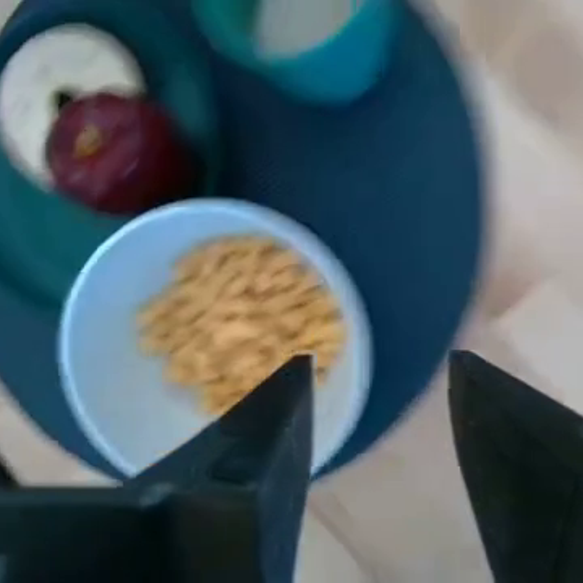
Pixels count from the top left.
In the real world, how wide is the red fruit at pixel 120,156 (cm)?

approximately 6.4 cm

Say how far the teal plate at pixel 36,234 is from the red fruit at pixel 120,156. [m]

approximately 0.168 m

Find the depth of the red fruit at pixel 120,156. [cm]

approximately 25.2 cm

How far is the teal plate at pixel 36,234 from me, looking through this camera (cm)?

approximately 37.6 cm

